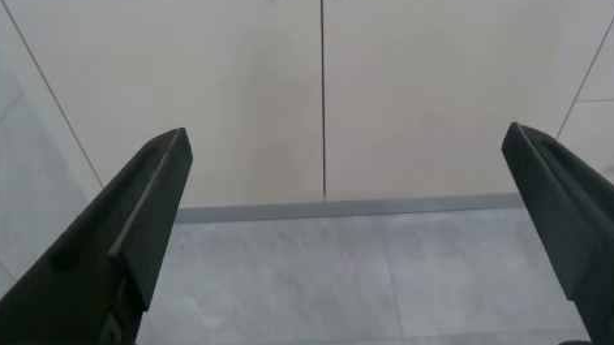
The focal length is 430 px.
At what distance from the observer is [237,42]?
1.824 feet

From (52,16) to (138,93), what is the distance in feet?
0.456

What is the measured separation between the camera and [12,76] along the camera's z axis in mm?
558

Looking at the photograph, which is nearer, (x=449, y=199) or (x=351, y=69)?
(x=351, y=69)

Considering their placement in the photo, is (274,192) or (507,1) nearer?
(507,1)

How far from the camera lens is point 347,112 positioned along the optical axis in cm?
65.7

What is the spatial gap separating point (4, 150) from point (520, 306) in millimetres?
862

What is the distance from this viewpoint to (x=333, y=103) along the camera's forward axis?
643 millimetres

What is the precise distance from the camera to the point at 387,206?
919 mm

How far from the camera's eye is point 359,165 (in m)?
0.747

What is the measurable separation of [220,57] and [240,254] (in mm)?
449

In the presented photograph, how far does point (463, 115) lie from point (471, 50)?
4.76 inches

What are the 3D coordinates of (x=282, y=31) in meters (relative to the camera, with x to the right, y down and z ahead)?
(-0.032, -0.185, 0.548)

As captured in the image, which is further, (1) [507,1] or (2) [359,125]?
(2) [359,125]

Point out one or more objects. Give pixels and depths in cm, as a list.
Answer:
- floor (333, 284): 83.0 cm
- double cabinet doors (322, 50): 57.4 cm

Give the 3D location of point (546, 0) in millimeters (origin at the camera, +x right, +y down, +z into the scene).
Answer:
(315, -226, 532)

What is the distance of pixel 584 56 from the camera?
0.597 m

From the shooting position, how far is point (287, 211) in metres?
0.919
